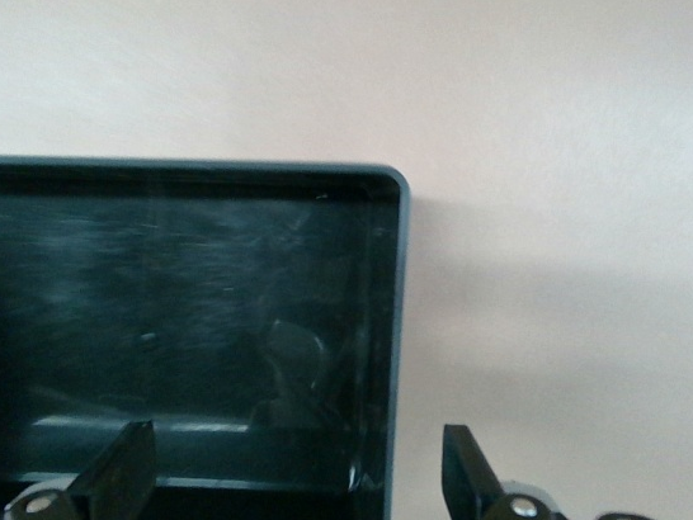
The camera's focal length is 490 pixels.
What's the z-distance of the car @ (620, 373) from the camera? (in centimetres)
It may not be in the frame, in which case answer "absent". absent
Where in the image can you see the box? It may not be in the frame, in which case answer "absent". (155, 294)
